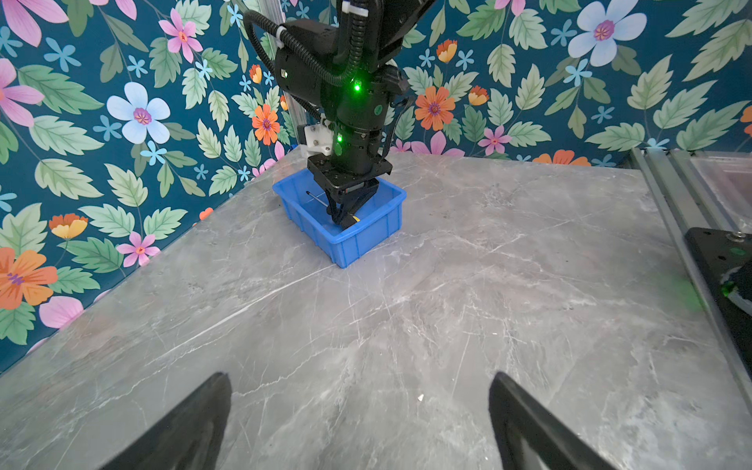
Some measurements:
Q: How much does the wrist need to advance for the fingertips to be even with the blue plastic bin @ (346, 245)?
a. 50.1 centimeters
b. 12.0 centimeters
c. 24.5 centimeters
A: c
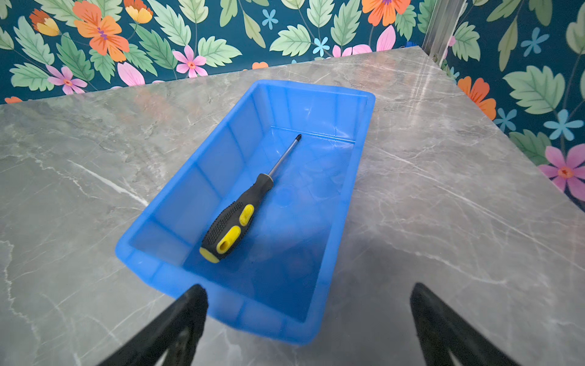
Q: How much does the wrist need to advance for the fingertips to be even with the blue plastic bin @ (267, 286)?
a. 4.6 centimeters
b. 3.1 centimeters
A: a
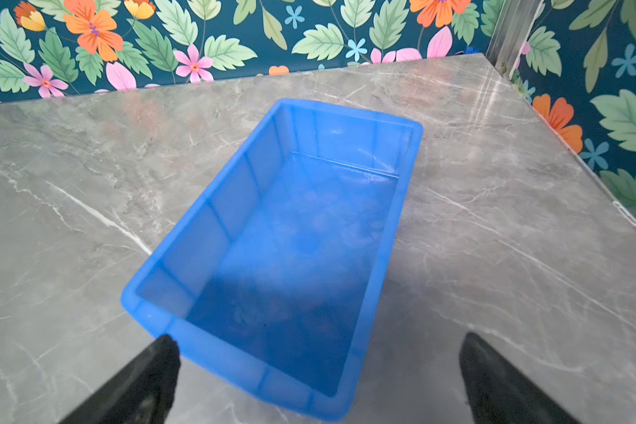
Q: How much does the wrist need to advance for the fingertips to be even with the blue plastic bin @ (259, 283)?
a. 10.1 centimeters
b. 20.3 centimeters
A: a
